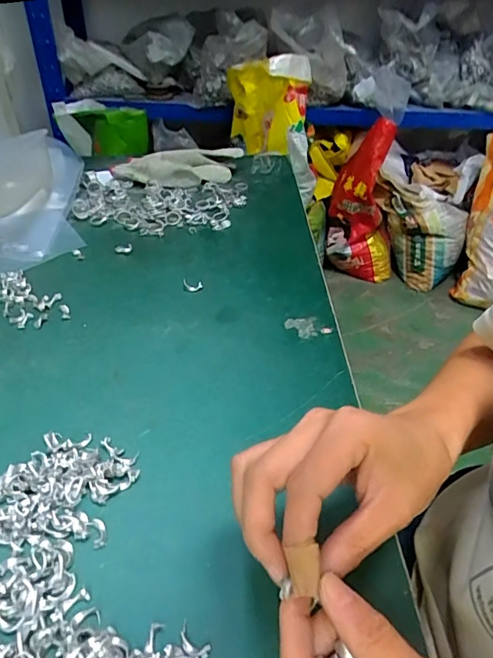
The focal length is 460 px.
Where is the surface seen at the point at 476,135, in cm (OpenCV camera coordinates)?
(101.1, -85.0, 201.9)

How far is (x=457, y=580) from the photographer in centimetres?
27.8

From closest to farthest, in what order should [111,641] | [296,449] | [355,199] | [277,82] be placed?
[296,449]
[111,641]
[277,82]
[355,199]

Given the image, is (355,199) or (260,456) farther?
(355,199)

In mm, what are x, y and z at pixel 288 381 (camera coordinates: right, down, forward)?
(37, 47, 408)

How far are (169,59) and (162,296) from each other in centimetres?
153.1

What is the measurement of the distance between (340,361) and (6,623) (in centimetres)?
30.8

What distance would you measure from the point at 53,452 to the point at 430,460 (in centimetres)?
26.2

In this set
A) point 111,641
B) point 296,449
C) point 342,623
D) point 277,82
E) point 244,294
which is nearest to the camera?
point 342,623

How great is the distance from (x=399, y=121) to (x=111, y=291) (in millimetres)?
1475

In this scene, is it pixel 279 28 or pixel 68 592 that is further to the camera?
pixel 279 28

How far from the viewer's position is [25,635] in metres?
0.25

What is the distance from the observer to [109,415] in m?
0.38

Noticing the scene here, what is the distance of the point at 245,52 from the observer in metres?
1.54

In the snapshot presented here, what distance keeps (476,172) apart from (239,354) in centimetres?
187.0

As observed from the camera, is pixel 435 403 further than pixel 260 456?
Yes

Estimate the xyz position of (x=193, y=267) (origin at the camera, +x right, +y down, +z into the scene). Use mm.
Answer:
(-62, -72, 540)

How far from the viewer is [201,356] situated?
434 millimetres

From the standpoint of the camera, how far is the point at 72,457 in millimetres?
339

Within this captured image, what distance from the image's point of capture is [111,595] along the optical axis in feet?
0.89

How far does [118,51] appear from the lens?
1.52 metres

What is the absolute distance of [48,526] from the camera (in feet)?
0.97

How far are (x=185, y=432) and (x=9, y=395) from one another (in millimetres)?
157
